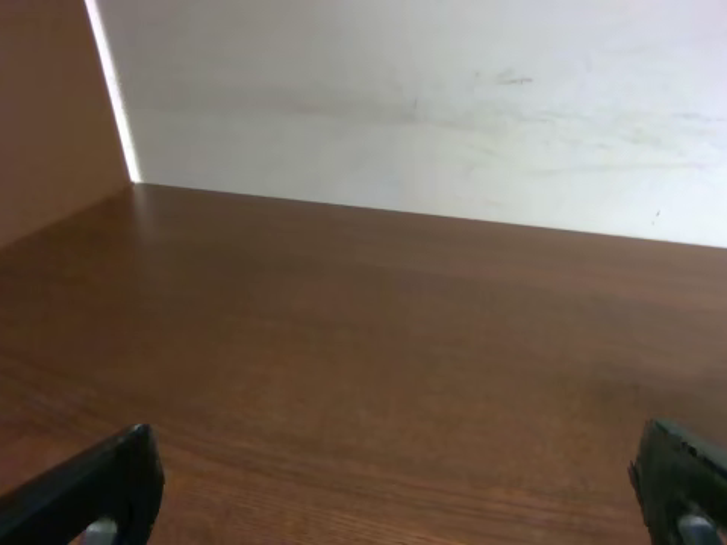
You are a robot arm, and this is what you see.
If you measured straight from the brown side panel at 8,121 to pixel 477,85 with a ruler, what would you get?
It comes to 0.513 metres.

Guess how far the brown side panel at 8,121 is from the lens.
It's about 0.558 metres away.

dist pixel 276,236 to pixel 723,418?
roughly 0.458 metres

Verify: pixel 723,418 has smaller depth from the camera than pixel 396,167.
Yep

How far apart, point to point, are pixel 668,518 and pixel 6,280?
My estimate is 0.583 metres.

